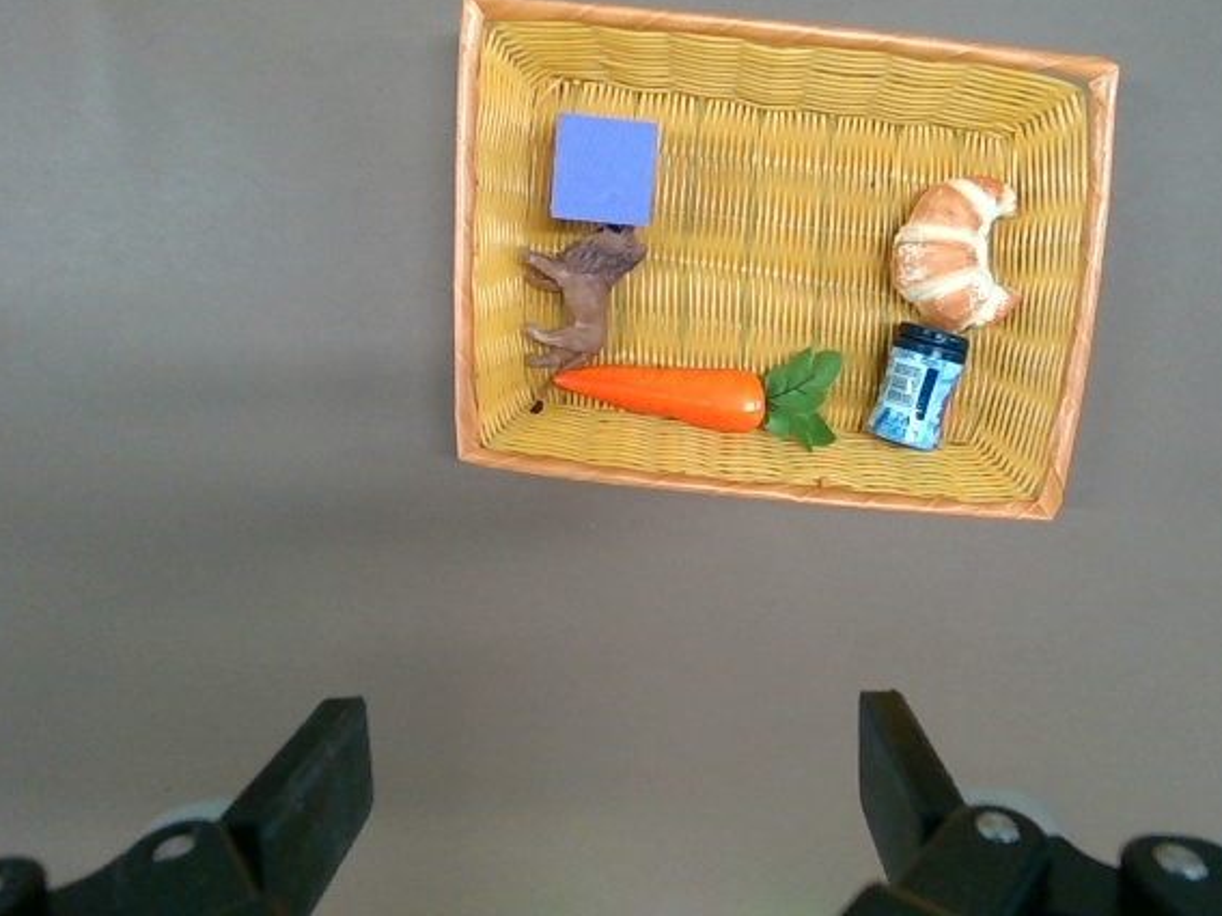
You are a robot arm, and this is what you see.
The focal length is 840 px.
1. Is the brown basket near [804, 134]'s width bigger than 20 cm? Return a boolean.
true
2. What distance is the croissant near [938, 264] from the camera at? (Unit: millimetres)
527 mm
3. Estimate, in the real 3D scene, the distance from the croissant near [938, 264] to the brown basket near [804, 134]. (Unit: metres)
0.124 m
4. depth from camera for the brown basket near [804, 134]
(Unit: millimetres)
555 mm
